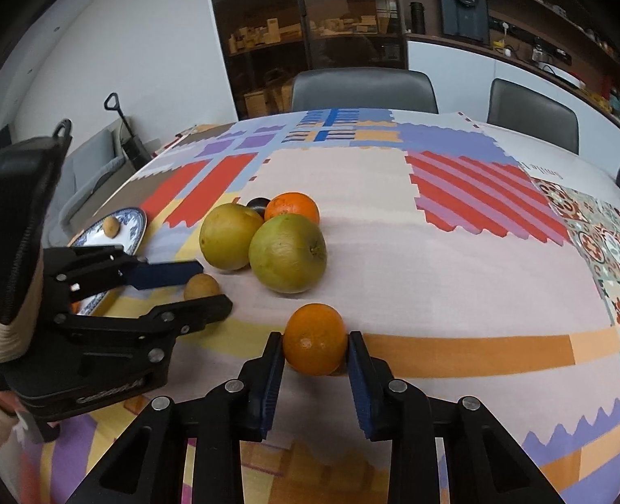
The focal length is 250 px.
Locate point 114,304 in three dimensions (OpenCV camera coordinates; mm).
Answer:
(-184, 45, 179)

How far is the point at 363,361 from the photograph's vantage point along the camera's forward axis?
0.09 m

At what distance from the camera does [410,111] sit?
0.48 metres

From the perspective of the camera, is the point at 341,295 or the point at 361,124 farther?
the point at 361,124

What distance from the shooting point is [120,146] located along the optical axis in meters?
1.50

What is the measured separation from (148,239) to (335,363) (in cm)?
24.9

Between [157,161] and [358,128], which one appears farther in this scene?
[157,161]

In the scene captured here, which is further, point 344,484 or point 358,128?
point 358,128

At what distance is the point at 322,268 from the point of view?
0.488ft

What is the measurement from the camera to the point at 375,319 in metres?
0.14

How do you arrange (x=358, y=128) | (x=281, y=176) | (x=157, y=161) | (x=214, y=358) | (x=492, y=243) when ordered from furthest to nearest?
(x=157, y=161) > (x=358, y=128) > (x=281, y=176) > (x=492, y=243) > (x=214, y=358)

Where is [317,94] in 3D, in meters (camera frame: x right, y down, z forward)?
(0.016, -0.402, 0.550)

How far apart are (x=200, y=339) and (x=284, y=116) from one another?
1.731 feet

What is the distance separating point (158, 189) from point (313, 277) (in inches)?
13.51

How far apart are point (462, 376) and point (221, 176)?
0.34 meters

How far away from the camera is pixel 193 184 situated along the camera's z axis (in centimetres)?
32.5

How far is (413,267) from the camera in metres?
0.17

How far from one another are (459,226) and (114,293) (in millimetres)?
329

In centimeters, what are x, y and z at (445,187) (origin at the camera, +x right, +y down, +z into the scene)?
(14.4, -7.2, 23.7)

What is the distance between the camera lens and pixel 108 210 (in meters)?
0.34

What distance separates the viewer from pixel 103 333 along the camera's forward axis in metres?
0.08

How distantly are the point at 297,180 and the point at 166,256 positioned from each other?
16.1cm

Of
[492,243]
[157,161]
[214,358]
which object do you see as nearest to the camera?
[214,358]
